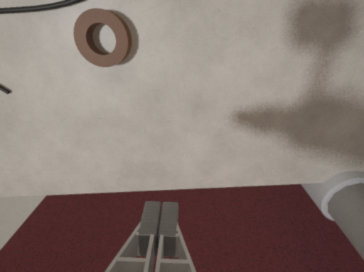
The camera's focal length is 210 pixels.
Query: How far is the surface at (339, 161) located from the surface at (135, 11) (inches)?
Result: I'd say 13.5 in.
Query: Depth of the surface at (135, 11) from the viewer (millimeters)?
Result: It's about 233 mm away.
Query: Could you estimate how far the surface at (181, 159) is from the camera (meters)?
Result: Close to 0.318 m.
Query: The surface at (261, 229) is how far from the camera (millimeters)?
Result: 503 mm.
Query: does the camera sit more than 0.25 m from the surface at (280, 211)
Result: Yep.
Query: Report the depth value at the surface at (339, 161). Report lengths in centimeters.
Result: Roughly 31.6 cm.
